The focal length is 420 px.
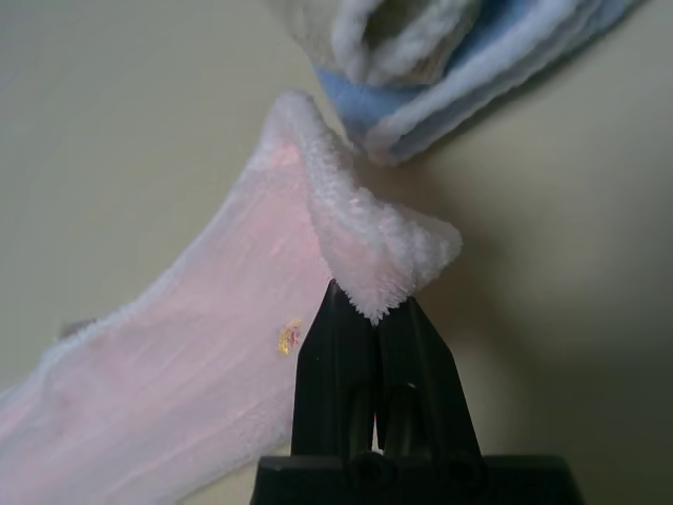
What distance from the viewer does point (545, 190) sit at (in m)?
0.17

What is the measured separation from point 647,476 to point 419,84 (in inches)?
6.39

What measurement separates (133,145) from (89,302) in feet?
0.37

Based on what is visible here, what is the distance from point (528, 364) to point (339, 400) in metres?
0.11

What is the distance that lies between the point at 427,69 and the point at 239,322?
0.14 m

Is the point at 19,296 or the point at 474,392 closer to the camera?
the point at 474,392

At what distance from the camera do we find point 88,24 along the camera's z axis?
361 mm

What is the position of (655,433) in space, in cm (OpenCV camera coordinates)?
(10.7, 6.0, 13.5)

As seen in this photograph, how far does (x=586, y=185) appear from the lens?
6.28 inches

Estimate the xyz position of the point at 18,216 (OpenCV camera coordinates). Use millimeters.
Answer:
(-263, -30, 345)

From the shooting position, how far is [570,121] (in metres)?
0.17

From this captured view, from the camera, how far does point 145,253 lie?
26.4 centimetres

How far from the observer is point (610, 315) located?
0.15 metres

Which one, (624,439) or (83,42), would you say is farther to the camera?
(83,42)

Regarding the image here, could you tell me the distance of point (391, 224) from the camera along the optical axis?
0.11m

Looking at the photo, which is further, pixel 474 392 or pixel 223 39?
pixel 223 39

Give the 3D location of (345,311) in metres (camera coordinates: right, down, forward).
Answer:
(0.004, 0.015, 0.102)

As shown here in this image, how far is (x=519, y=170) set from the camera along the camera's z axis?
17.2 cm

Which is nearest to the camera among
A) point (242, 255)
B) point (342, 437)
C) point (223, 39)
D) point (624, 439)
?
point (342, 437)

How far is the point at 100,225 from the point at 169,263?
8.1 centimetres

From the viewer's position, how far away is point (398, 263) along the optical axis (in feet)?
0.34

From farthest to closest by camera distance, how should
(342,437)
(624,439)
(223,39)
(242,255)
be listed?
(223,39) > (242,255) > (624,439) > (342,437)

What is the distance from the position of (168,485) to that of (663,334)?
8.28 inches
